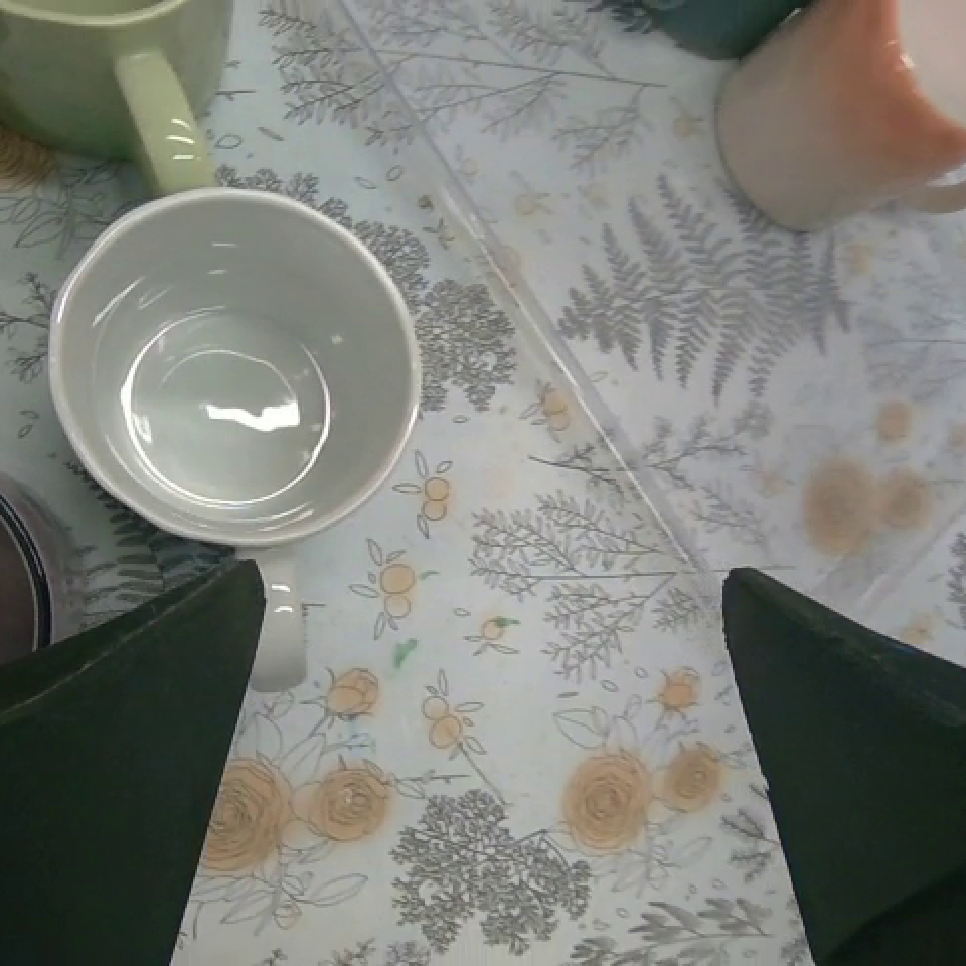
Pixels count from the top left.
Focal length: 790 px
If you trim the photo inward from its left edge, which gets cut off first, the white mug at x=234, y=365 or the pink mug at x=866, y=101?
The white mug
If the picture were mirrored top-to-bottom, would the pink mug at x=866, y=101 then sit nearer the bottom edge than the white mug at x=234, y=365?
Yes
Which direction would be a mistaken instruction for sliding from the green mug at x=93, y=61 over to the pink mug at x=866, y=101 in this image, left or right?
Left
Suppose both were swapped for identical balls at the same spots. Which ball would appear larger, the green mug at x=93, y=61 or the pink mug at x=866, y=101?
The green mug
